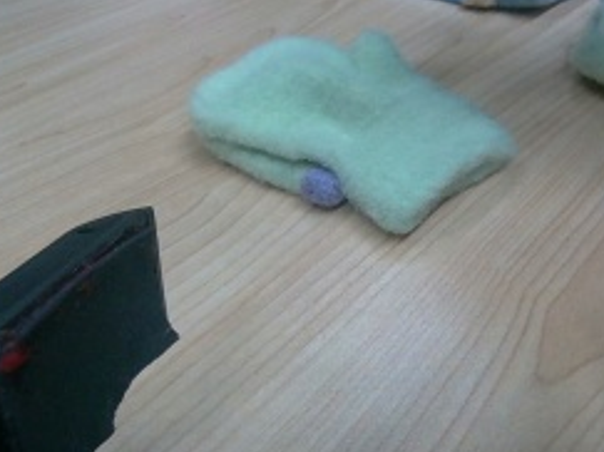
[request] Estimate the distance from the camera to the surface at column 269, row 343.
[reply] roughly 15.2 centimeters
[request] depth of the surface at column 58, row 75 relative to the surface at column 306, row 269, how much more
[reply] roughly 12.8 centimeters
[request] What's the range from the camera to the surface at column 175, row 63?
[reply] roughly 29.1 centimeters
[request] From the camera, how far is the surface at column 50, row 219?
[reply] roughly 20.7 centimeters
[request] What is the distance between the camera and the surface at column 520, row 192?
[reply] roughly 18.0 centimeters
[request] the depth at the surface at column 297, row 120?
[reply] roughly 19.6 centimeters
[request] Could you tell me how far apart the surface at column 175, row 63 and the surface at column 520, row 192 really are?
[reply] roughly 19.4 centimeters
